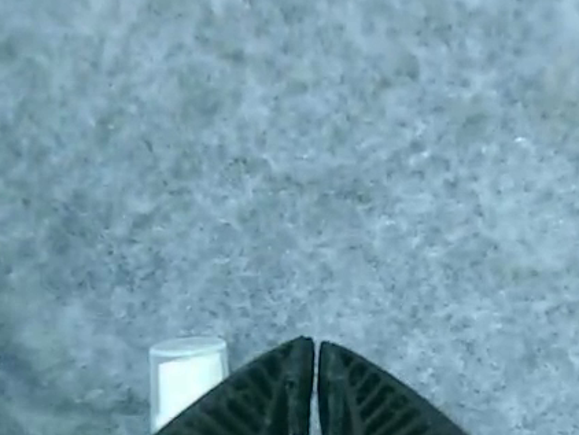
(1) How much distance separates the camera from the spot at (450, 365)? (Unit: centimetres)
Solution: ~13.9 cm
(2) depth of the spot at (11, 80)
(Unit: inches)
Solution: ~6.1 in
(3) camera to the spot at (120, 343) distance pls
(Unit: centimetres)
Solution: ~15.5 cm
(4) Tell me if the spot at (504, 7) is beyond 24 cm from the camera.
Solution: nope
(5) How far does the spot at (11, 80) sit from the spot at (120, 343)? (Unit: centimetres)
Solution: ~6.7 cm
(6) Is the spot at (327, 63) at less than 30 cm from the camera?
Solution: yep
